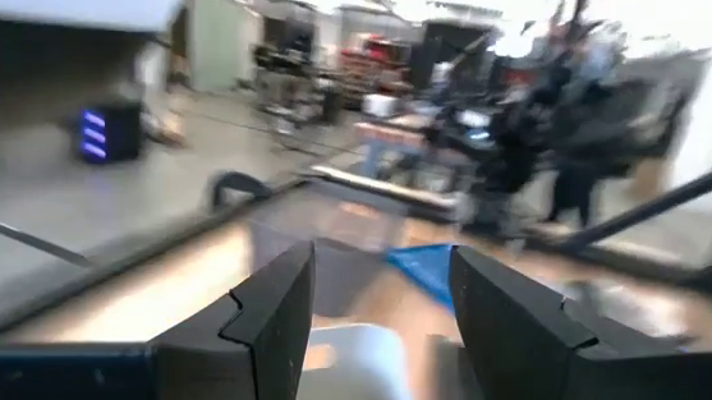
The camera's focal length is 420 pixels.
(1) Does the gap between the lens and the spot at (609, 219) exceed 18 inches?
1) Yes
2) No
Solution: 1)
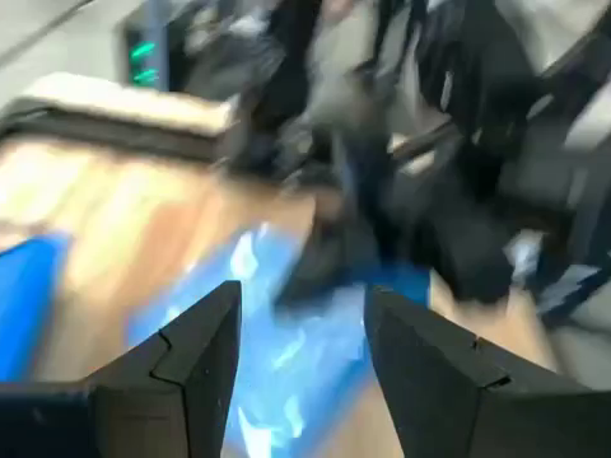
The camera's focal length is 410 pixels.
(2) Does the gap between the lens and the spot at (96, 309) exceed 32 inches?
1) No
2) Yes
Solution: 1)
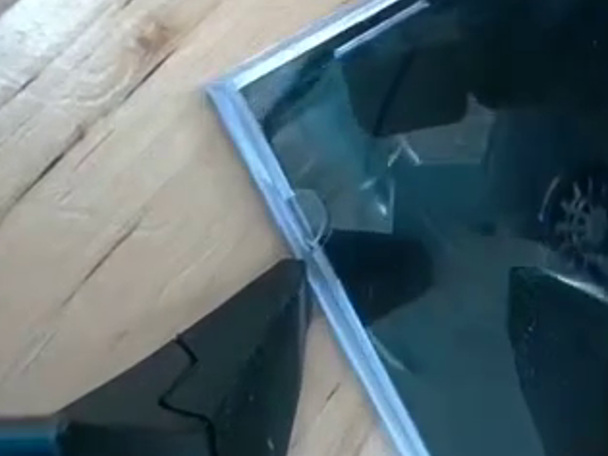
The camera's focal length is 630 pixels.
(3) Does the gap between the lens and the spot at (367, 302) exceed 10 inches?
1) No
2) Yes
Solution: 1)
